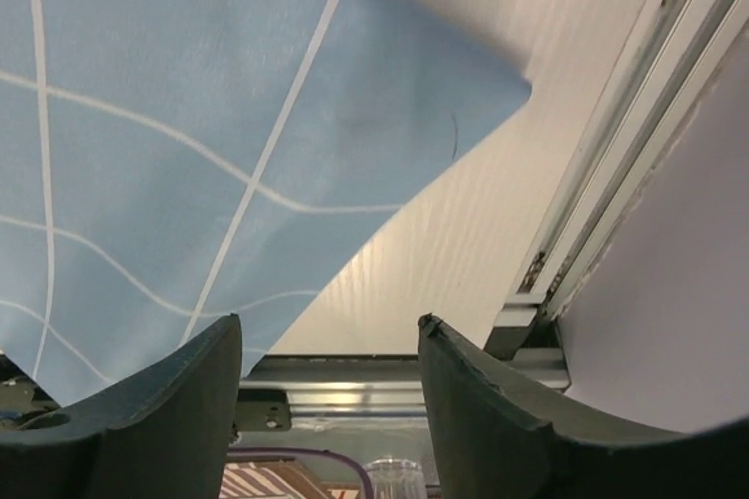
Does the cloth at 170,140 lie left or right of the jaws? Left
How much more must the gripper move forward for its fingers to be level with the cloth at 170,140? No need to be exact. 0.08 m
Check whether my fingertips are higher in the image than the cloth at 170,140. No
